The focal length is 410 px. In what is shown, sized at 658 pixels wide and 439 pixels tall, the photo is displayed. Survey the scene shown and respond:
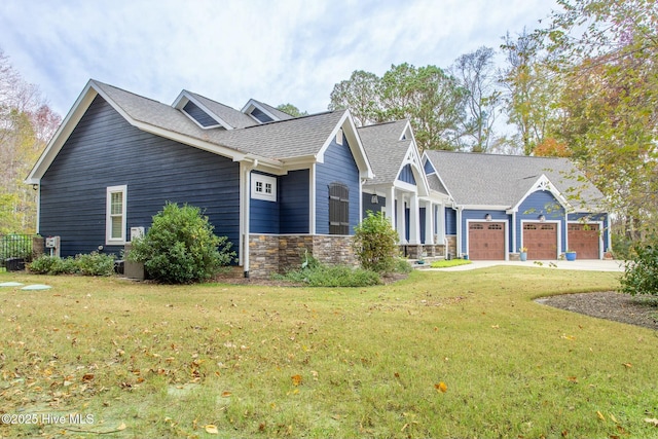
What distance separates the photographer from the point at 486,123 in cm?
3425

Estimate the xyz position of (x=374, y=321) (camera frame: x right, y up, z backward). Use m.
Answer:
(0.62, -1.39, -5.59)

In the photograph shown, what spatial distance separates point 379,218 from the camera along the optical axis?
12.3 meters

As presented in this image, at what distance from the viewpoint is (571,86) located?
639cm

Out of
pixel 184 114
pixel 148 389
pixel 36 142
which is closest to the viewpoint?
pixel 148 389

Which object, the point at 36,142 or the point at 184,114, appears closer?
the point at 184,114

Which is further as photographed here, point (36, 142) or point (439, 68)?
point (439, 68)

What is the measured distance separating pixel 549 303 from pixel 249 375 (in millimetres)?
6197

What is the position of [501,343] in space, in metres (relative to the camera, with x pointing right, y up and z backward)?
(1.90, -1.37, -4.52)

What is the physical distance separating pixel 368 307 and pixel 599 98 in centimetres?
512

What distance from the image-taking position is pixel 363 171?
47.3ft

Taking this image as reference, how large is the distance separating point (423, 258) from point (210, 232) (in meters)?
10.6

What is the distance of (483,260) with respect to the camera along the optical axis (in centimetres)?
2269

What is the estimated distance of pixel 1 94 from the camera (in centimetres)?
2125

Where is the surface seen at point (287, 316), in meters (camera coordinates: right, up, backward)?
(-0.60, -1.39, -5.88)

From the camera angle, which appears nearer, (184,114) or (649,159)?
(649,159)

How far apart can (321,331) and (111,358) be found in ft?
7.32

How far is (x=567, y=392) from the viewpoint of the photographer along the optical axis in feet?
10.6

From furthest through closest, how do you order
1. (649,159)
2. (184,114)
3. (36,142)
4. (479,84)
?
1. (479,84)
2. (36,142)
3. (184,114)
4. (649,159)

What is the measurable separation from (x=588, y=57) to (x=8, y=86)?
26834 millimetres

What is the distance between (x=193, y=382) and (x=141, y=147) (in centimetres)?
1103

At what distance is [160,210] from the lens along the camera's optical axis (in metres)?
12.2

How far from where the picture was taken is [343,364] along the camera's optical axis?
3.75 m
